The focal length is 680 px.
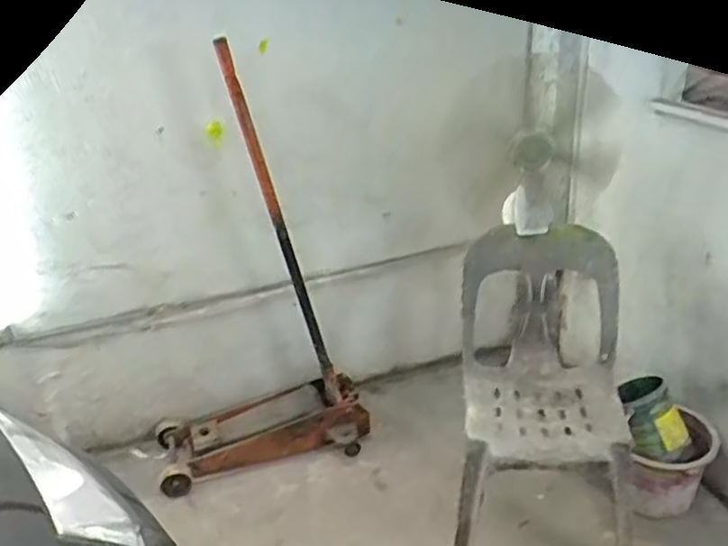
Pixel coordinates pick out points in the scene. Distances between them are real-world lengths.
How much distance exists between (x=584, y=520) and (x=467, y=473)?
43.2 cm

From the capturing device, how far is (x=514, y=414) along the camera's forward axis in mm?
1842

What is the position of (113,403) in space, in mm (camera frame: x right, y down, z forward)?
(-789, 410, 2150)

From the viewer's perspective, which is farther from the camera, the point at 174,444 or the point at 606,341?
the point at 174,444

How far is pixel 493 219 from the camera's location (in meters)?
2.014

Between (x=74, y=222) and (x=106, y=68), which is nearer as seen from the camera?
(x=106, y=68)

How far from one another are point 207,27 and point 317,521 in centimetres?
140.7

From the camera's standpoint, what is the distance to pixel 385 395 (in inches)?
86.48

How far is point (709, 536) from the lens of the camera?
1.794 meters

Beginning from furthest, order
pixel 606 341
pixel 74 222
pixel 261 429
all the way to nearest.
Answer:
pixel 261 429 > pixel 74 222 > pixel 606 341

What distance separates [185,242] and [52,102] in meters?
0.507

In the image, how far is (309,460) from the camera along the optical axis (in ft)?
6.889

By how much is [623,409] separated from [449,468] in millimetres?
560

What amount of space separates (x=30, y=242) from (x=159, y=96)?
22.16 inches

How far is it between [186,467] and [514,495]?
3.218 ft

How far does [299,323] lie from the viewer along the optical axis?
2.125 meters

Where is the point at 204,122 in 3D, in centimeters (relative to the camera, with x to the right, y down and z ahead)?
(-43.3, -40.9, 185.0)

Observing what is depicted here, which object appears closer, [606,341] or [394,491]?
[606,341]

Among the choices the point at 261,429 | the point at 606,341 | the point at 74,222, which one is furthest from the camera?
the point at 261,429

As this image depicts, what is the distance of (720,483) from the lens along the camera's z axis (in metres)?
1.823

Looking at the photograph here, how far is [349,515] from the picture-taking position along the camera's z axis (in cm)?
203.7

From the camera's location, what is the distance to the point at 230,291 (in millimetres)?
2043

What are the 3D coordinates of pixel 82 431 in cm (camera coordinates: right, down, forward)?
(-90.6, 50.9, 219.9)
